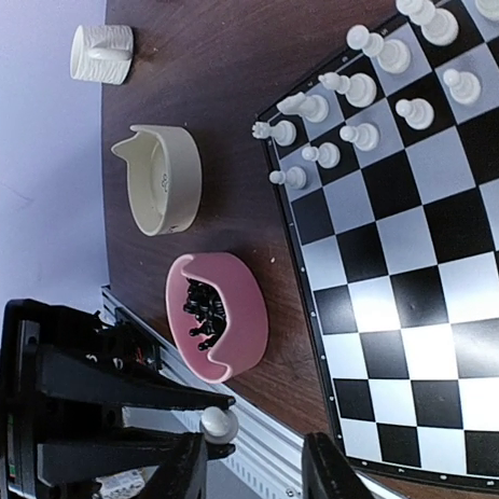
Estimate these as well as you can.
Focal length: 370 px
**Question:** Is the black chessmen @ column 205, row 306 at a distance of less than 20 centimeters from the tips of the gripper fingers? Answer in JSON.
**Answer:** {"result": false}

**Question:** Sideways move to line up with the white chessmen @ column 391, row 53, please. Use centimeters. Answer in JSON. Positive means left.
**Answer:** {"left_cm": -7}

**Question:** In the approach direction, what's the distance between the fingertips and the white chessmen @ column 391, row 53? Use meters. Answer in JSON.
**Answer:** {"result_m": 0.13}

